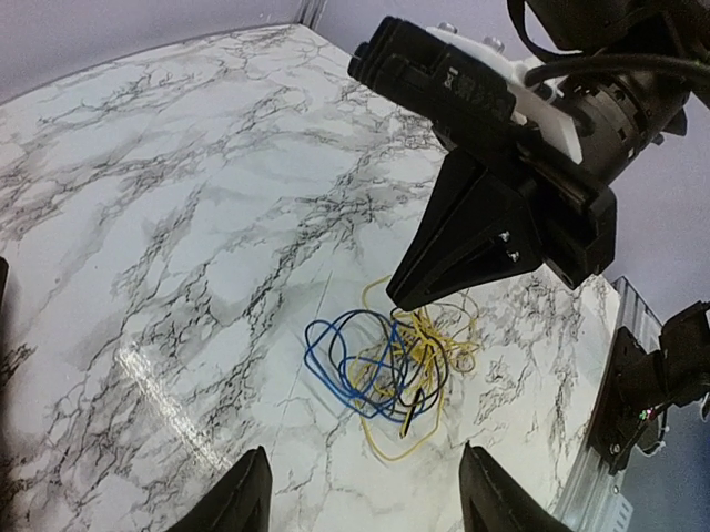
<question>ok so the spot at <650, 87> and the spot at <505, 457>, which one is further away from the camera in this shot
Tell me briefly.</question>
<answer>The spot at <505, 457> is the more distant one.</answer>
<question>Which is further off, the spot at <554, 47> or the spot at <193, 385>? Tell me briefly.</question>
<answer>The spot at <554, 47> is the more distant one.</answer>
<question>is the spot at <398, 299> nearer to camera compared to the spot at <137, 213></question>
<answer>yes</answer>
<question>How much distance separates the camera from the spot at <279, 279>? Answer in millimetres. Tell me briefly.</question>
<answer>The camera is 289 millimetres from the spot at <279, 279>.</answer>
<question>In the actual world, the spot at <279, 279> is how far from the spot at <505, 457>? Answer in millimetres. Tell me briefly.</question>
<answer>Around 238 millimetres, point to point.</answer>
